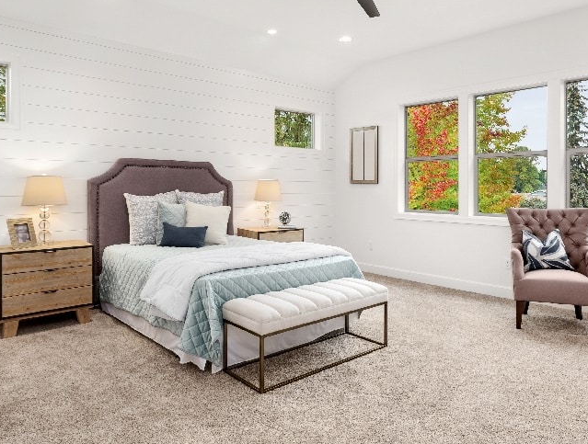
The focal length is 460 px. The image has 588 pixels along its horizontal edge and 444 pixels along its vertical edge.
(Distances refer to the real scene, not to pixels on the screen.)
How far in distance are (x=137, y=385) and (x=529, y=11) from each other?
4.68 meters

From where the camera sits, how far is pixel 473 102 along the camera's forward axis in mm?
5231

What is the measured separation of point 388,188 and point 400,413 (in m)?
3.95

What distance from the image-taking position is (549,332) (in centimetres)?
376

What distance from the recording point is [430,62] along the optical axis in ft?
18.0

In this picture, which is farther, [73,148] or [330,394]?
[73,148]

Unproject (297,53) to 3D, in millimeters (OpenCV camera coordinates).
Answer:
(46, -2103, 5654)

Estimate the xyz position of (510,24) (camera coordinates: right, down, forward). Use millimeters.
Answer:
(2256, -2067, 4724)

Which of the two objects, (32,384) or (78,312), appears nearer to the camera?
(32,384)

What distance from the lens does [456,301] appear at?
478cm

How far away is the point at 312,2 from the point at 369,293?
2.80 m

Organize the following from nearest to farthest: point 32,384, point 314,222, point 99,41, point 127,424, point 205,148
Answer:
point 127,424 < point 32,384 < point 99,41 < point 205,148 < point 314,222

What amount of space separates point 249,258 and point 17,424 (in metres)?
1.67

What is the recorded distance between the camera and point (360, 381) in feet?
9.27

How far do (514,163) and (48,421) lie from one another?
4798mm

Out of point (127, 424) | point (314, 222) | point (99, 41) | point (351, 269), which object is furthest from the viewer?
point (314, 222)

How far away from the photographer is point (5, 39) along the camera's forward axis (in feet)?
13.0

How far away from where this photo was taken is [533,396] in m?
2.62

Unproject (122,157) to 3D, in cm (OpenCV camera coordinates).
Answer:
(-177, -67, 473)

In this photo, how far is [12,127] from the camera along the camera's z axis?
13.2 ft

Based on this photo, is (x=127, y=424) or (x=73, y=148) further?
(x=73, y=148)

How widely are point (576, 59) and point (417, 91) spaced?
175 centimetres

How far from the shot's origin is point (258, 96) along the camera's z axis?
19.1 feet
